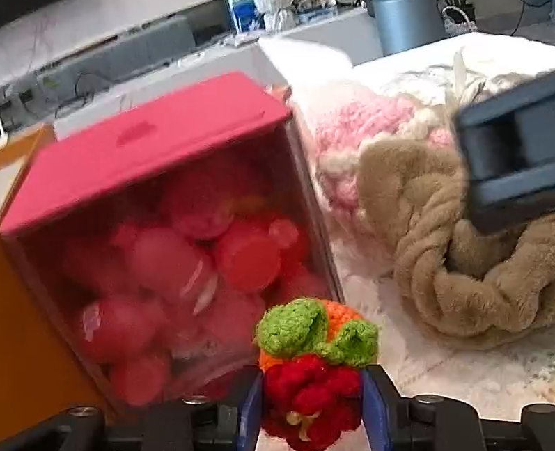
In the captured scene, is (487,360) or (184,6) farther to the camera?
(184,6)

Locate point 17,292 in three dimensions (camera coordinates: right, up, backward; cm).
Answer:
(-9.3, -2.3, -16.9)

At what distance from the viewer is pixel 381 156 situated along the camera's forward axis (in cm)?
24.6

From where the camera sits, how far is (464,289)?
0.196m

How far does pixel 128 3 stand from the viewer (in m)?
1.737

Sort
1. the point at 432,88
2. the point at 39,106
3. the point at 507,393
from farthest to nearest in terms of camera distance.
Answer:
the point at 39,106 → the point at 432,88 → the point at 507,393

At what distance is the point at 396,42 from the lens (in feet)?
5.603

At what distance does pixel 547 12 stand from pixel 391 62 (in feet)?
7.309

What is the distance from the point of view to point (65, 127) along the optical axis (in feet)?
5.348

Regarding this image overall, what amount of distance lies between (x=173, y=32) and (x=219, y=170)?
1.844 metres

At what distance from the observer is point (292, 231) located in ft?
0.694

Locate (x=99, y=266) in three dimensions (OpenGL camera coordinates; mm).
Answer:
(-68, -15, -191)

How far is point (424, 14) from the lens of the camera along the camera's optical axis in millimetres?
1629

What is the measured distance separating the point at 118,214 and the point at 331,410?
10.8 centimetres

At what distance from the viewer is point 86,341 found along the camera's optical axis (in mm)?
197

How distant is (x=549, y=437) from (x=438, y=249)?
140mm

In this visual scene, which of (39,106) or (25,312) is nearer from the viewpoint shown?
(25,312)

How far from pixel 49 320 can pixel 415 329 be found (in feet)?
0.526

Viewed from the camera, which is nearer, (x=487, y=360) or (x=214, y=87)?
(x=487, y=360)

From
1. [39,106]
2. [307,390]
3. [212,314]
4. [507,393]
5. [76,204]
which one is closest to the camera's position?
[307,390]

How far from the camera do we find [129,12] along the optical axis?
5.751ft

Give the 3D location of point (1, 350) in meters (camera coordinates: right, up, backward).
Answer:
(-0.084, -0.036, -0.139)

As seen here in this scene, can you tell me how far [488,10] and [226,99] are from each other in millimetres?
2470
